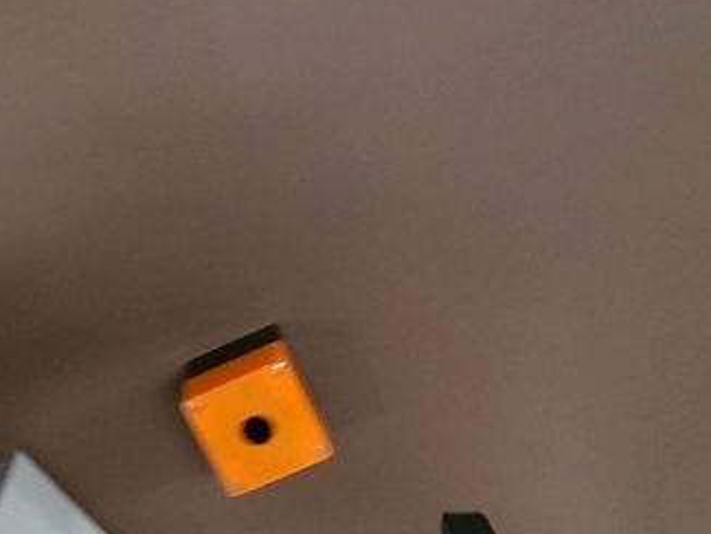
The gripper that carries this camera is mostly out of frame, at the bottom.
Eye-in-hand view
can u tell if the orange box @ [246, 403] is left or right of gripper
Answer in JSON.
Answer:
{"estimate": "right"}
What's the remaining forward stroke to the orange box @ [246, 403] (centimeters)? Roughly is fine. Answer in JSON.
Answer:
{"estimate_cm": 37}
